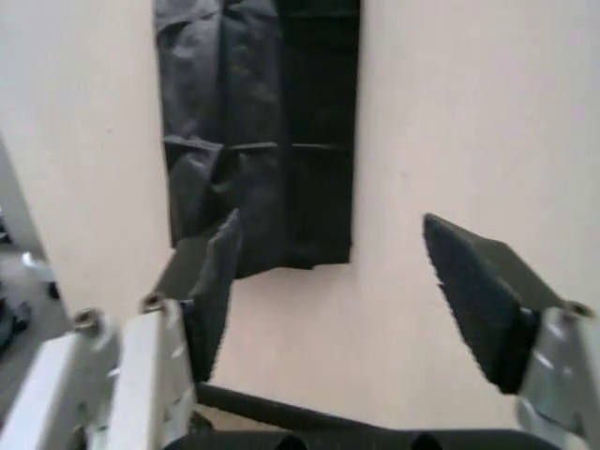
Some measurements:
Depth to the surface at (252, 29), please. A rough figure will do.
36 cm.
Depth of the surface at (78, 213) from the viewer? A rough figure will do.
63 cm.
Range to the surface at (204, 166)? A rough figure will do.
39 cm.
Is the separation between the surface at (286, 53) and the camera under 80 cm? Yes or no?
Yes.
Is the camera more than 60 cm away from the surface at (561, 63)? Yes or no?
No.
